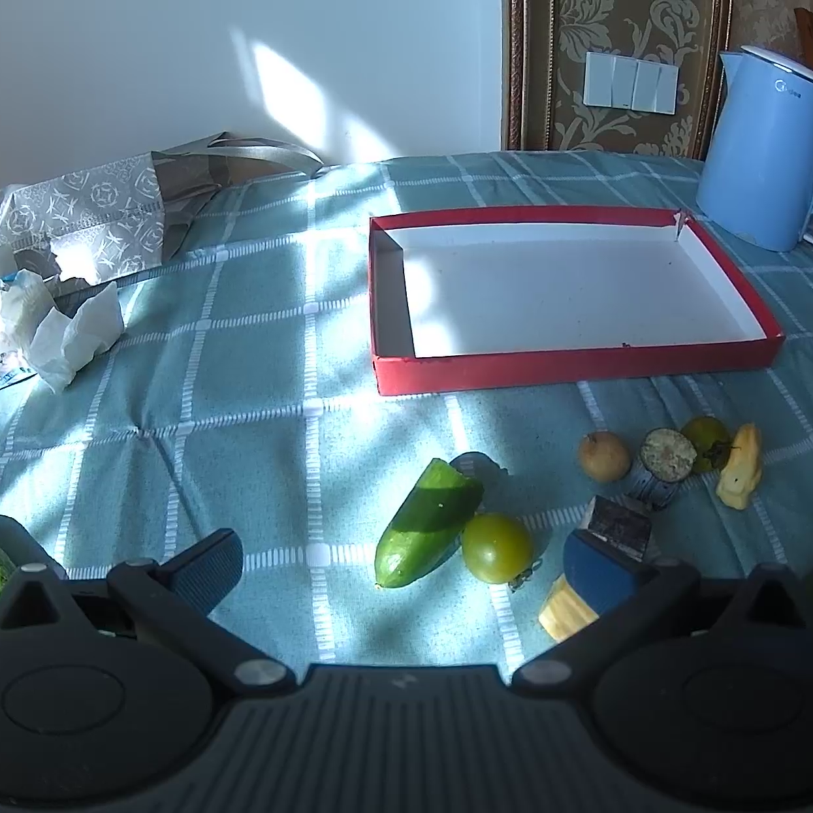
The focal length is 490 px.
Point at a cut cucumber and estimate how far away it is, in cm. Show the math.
Location: (422, 526)
Edge pixels: (390, 588), (460, 473)
Size in pixels = √((460 − 390)² + (588 − 473)²) = 135 px
Real size ≈ 6.6 cm
Depth = focal length × real size / size in pixels = 490 × 6.6 / 135 = 24.0 cm
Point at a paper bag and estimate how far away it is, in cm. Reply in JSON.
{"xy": [92, 209], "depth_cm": 38.7}
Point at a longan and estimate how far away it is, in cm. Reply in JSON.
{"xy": [605, 457], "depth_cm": 25.0}
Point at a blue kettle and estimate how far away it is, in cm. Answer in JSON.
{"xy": [775, 146], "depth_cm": 35.0}
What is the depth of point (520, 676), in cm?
6.2
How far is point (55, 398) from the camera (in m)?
0.334
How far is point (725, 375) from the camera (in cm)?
31.1
